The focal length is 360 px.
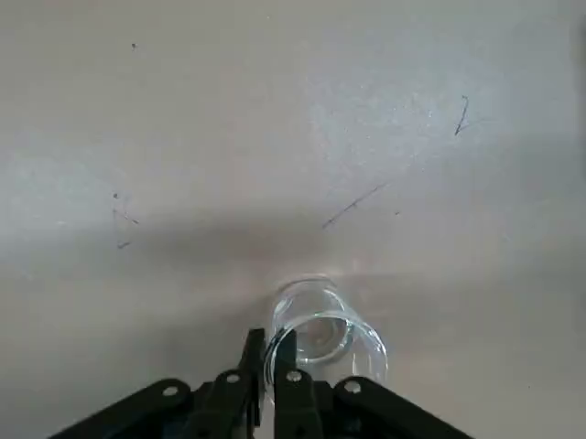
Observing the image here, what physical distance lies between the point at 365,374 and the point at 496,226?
0.11 m

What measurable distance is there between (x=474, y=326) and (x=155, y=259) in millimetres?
184

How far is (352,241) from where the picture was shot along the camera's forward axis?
0.639 ft

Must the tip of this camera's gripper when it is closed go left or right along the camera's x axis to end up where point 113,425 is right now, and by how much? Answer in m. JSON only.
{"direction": "left", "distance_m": 0.037}

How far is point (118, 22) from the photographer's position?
0.19m

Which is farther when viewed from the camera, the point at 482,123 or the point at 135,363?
the point at 135,363

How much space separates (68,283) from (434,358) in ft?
0.70

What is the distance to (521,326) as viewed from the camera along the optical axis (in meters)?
0.20

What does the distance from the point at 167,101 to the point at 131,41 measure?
1.44 inches

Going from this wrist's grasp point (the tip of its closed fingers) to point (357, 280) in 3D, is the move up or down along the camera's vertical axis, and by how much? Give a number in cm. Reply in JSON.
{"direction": "up", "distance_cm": 2.2}

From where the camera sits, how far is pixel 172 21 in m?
0.19

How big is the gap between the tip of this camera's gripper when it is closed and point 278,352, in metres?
0.03

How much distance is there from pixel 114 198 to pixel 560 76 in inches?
9.69

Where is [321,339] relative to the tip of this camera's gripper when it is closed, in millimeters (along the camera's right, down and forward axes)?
(24, 13, 47)

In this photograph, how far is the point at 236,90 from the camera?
188 millimetres

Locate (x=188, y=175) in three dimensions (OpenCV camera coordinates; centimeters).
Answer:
(-5.8, -2.5, 19.4)

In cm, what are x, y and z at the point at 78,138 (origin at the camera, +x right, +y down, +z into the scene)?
(-11.9, -4.6, 19.4)

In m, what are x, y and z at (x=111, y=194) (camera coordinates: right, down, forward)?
(-0.102, -0.015, 0.197)

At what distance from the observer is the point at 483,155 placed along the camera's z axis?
0.19 meters

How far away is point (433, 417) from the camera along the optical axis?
0.292ft

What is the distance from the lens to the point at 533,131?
0.607 feet

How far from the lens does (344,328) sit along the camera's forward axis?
202 mm

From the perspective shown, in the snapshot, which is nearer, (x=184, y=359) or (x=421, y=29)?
(x=421, y=29)

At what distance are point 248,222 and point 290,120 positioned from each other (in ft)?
0.20
